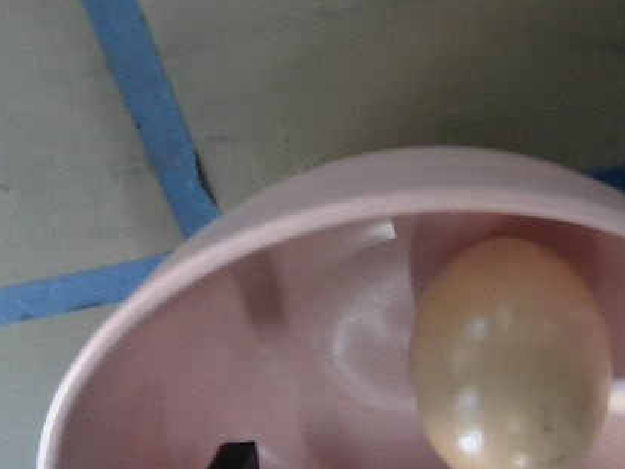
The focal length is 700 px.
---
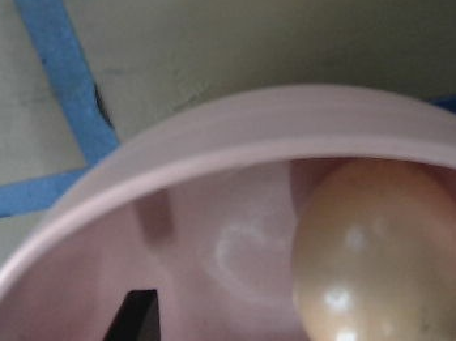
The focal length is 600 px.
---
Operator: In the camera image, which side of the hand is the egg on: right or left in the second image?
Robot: Right
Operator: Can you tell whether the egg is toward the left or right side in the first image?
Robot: Right
